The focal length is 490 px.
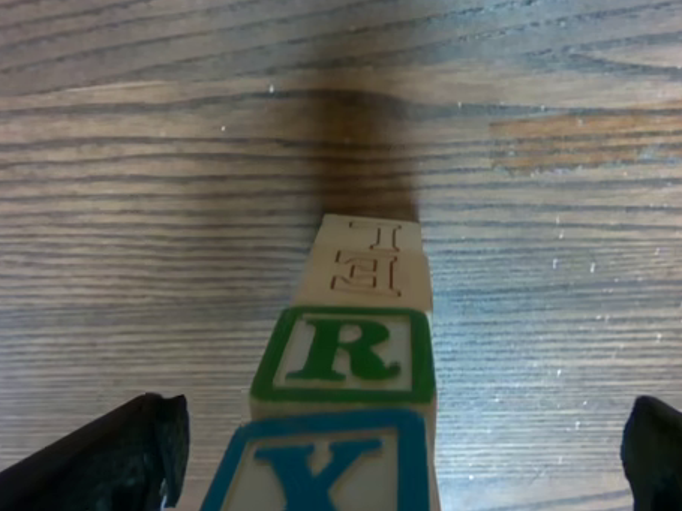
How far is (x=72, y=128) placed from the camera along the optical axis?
15.6 cm

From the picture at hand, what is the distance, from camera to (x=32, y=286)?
7.18 inches

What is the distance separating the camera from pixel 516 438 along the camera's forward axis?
187mm

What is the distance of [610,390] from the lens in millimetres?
173

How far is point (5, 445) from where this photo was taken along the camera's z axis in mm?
217

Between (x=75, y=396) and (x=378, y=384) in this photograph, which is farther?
(x=75, y=396)

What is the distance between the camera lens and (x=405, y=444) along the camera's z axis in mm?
71

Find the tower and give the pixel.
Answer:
(352, 373)

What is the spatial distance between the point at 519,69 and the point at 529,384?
0.111 meters

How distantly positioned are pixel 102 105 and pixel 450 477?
0.611 feet

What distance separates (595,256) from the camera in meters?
0.153

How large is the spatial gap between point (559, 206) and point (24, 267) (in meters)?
0.182

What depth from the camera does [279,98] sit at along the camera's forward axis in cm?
14.5

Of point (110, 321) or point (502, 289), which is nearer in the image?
point (502, 289)

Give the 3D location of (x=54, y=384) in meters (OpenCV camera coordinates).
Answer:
(-0.111, 0.050, 0.200)

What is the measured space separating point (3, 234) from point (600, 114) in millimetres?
196

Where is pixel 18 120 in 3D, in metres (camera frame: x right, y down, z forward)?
(-0.098, -0.041, 0.157)

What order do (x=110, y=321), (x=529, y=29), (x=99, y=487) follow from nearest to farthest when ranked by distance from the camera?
(x=99, y=487) < (x=529, y=29) < (x=110, y=321)
